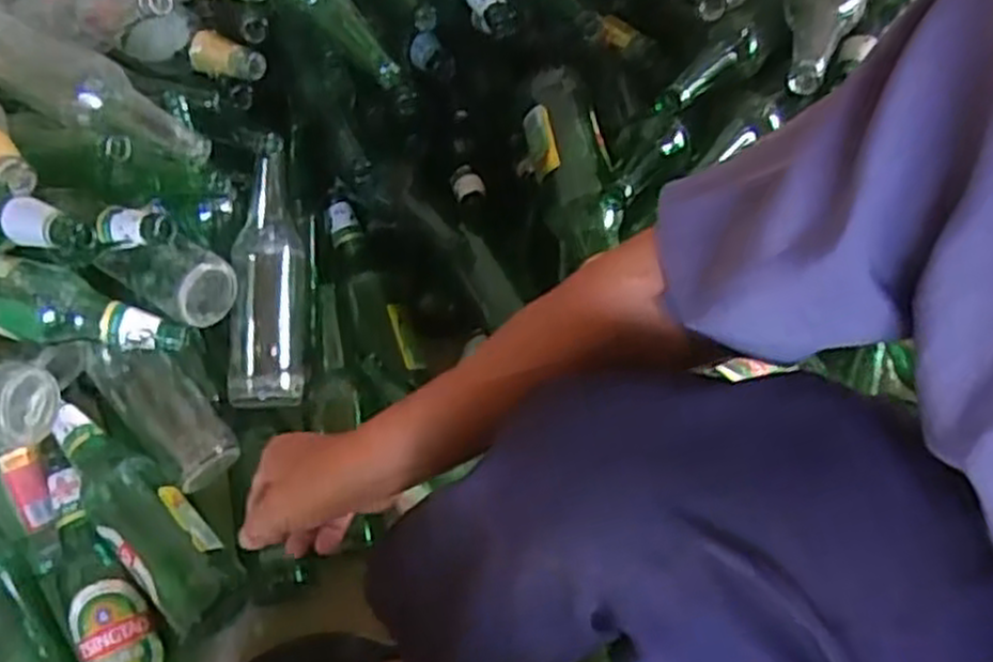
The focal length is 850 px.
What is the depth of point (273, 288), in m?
0.80
